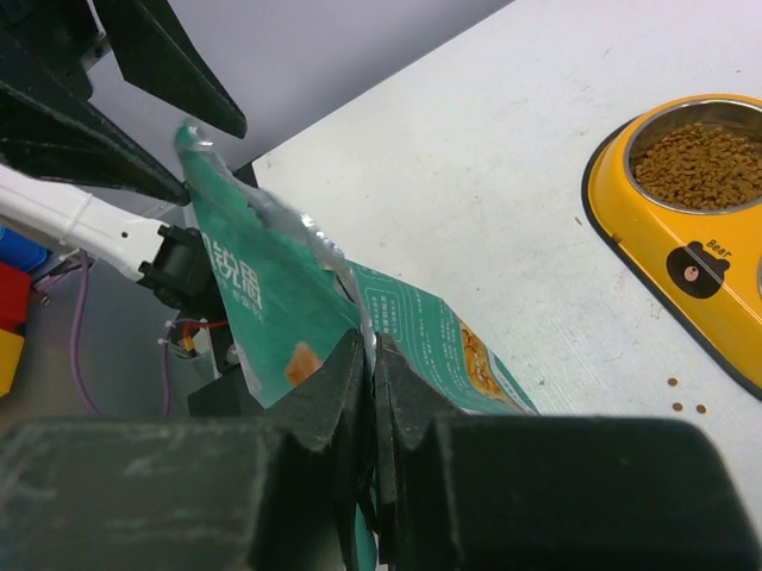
the yellow double-bowl feeder @ column 697, row 258 lateral offset (cm; positive means right)	28.2
the yellow double-bowl feeder @ column 697, row 258 distance along gripper axis (cm)	19.7
